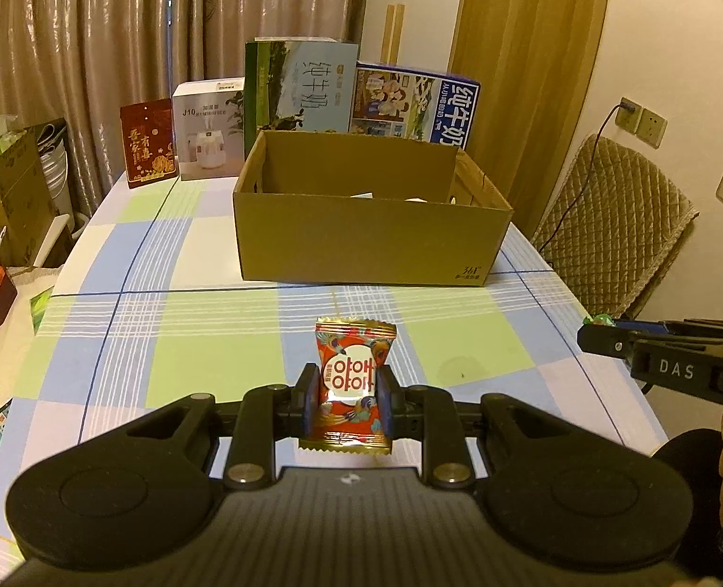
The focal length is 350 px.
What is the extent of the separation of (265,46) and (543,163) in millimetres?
889

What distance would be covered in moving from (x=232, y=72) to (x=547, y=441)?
161.7cm

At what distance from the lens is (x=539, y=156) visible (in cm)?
93.7

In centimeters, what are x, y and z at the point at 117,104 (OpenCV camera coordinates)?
(-108.2, -84.0, 111.5)

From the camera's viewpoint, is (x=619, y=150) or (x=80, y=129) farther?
(x=80, y=129)

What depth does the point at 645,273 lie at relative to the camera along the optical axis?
2.182 ft

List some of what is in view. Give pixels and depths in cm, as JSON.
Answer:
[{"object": "red candy packet", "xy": [351, 381], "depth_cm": 15.0}, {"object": "open cardboard box", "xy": [368, 228], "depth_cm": 39.8}, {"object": "white humidifier box", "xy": [208, 129], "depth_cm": 55.5}, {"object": "red box", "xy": [146, 138], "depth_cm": 52.7}]

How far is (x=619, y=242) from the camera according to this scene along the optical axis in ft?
2.46

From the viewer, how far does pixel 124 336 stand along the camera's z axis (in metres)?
0.34

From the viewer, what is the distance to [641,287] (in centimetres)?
67.9

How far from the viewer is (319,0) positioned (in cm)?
109.8

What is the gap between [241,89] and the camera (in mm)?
524

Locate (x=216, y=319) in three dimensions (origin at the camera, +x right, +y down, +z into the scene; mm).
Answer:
(-171, 31, 389)

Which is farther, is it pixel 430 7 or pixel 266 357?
pixel 430 7

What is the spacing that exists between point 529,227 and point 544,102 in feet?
1.52

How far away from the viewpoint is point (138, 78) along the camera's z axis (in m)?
1.06

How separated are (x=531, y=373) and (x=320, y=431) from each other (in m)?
0.34

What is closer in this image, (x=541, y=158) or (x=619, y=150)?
(x=619, y=150)
